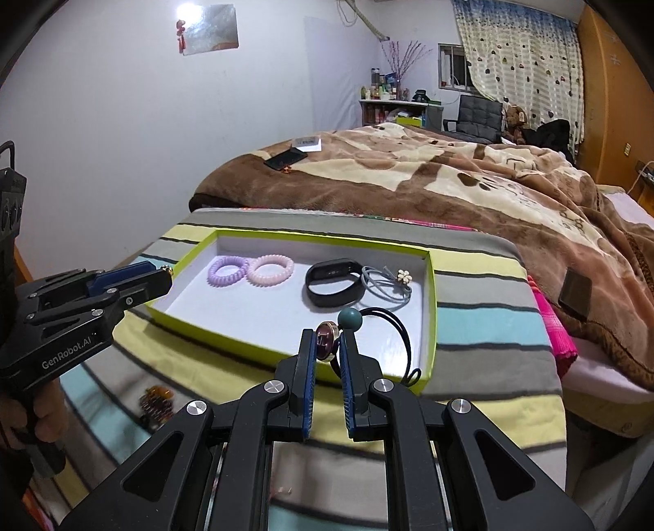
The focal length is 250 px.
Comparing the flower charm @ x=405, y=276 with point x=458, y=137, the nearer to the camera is the flower charm @ x=405, y=276.
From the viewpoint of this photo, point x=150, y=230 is 1.255 m away.
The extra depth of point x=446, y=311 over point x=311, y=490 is 0.110 m.
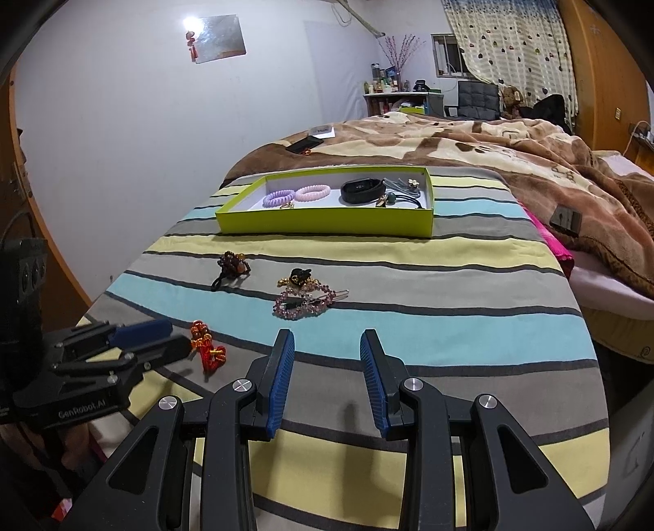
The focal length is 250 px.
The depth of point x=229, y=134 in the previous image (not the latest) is 1.375 m.
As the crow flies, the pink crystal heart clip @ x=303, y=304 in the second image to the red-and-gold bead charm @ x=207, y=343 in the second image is 0.085 m.
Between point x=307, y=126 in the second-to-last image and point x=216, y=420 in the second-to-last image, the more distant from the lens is point x=307, y=126 in the second-to-last image.
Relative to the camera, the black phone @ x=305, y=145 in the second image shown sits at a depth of 0.931 m.
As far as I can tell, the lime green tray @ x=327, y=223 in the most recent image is 0.274 m from the camera.
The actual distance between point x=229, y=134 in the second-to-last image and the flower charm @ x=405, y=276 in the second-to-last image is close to 1.614 m.
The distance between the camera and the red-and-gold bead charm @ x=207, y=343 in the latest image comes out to 0.177 m.
